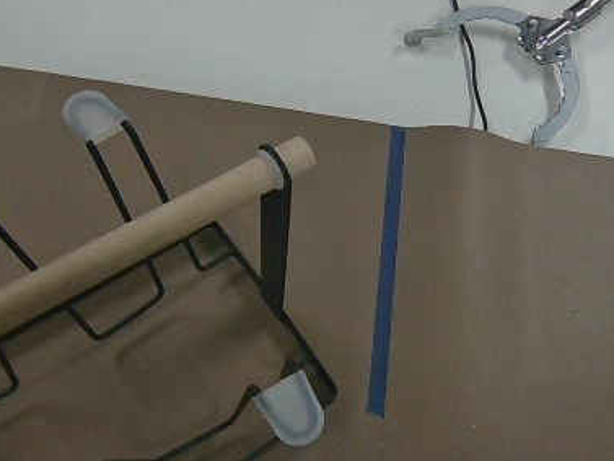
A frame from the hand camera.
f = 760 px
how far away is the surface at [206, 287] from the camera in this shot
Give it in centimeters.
46.0 centimeters
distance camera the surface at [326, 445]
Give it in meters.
0.427 meters
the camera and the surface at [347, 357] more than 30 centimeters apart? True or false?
true
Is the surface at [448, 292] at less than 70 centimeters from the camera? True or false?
true
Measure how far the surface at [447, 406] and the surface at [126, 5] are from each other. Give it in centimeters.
45.3 centimeters
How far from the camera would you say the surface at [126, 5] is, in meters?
0.681 meters
